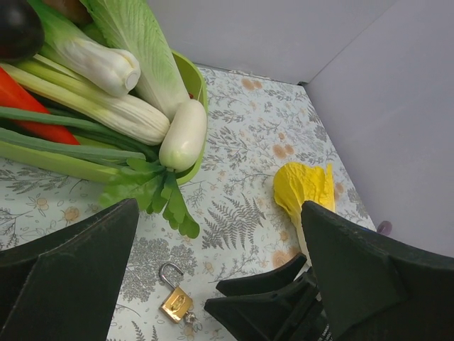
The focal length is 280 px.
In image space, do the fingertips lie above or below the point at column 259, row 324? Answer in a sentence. The fingertips appear above the point at column 259, row 324 in the image.
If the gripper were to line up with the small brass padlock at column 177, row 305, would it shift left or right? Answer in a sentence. To center on the small brass padlock at column 177, row 305, the arm must translate left.
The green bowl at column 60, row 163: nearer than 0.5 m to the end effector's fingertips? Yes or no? Yes.
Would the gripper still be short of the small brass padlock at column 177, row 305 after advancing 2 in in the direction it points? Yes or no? No.
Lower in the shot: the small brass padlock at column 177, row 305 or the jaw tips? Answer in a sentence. The small brass padlock at column 177, row 305 is lower in the shot.
